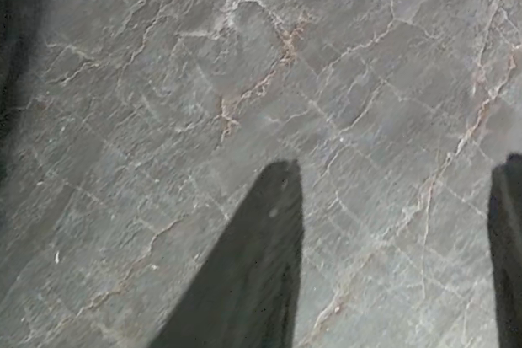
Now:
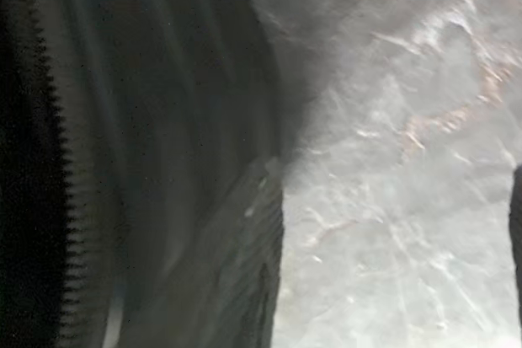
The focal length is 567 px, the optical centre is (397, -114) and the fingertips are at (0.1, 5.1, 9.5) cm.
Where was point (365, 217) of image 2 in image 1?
[195, 208]
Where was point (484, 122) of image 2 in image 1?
[288, 81]
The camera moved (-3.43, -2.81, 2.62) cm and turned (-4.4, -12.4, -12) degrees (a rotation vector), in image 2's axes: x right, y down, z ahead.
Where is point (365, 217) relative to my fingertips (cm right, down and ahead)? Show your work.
In image 1: (195, 208)
Lens distortion: small
With the camera's turn undone = (195, 208) rotated by (4.4, 12.4, 12) degrees = (278, 104)
Disparity in y = 104 - 217 = -113 px
Pixels from centre = 104 - (-114) = 218 px
Depth = (focal length * move down - pixels from centre * move ahead) / disparity = (567 * (-2.81) - 218 * 2.62) / (-113) = (-1593.27 - 571.16) / (-113) = -2164.43 / (-113) = 19.2 cm
Right of the camera: about -1.1 cm
Down from the camera: about 10.5 cm
From the fingertips = (right, down, depth) - fingertips = (-1.1, 10.5, 19.2) - (0.1, 5.1, 9.5) = (-1.2, 5.4, 9.7) cm
Between the fingers? no
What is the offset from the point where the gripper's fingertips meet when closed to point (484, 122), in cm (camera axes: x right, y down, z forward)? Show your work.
In image 1: (288, 81)
Lens distortion: small
With the camera's turn undone = (288, 81) rotated by (4.4, 12.4, 12) degrees = (380, 17)
Disparity in y = 17 - 122 = -105 px
Pixels from centre = 17 - (-114) = 131 px
Depth = (focal length * move down - pixels from centre * move ahead) / disparity = (567 * (-2.81) - 131 * 2.62) / (-105) = (-1593.27 - 343.22) / (-105) = -1936.49 / (-105) = 18.4 cm
Right of the camera: about 2.8 cm
Down from the camera: about 7.2 cm
From the fingertips = (right, down, depth) - fingertips = (2.8, 7.2, 18.4) - (0.1, 5.1, 9.5) = (2.7, 2.1, 8.9) cm
Between the fingers? no
